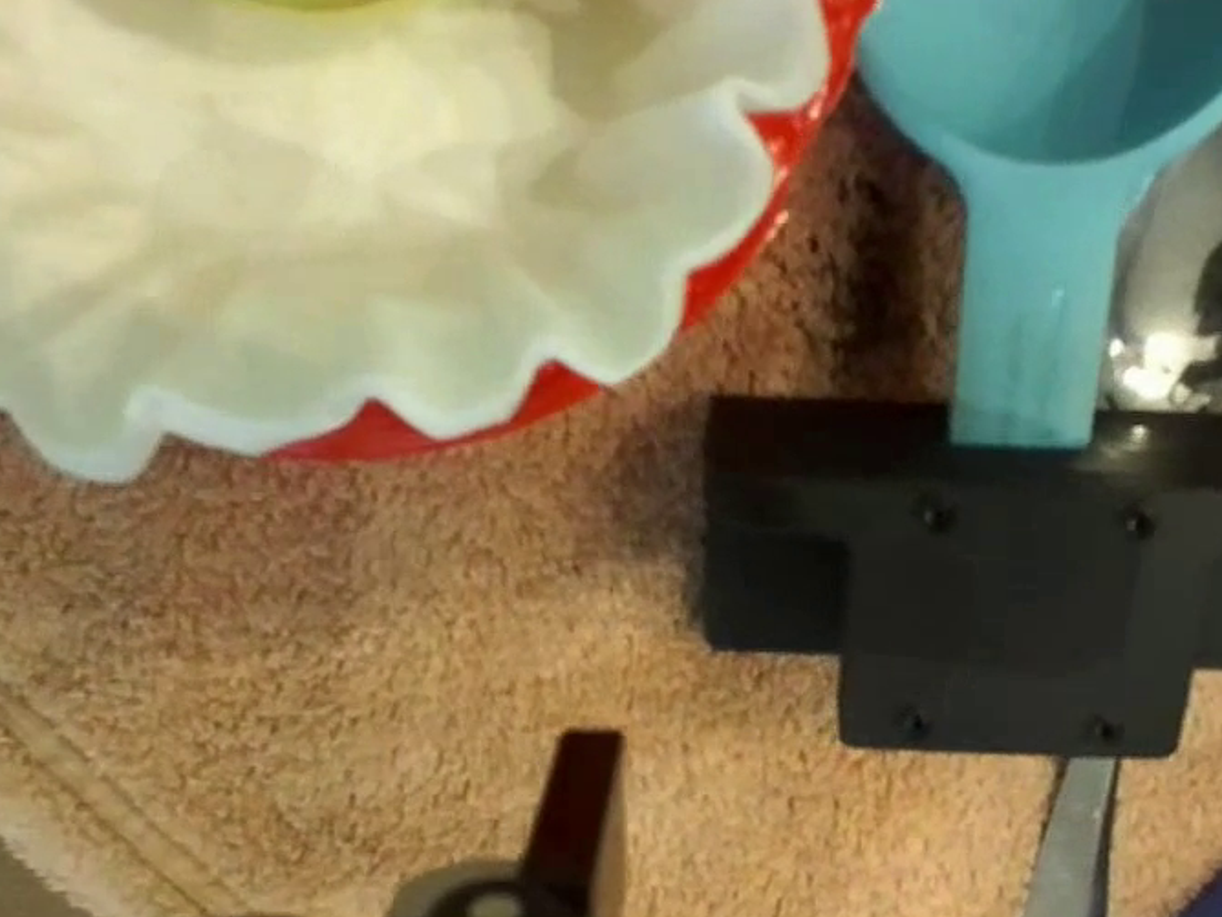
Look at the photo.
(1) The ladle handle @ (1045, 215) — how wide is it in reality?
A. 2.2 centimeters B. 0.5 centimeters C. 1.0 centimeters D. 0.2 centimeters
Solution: A
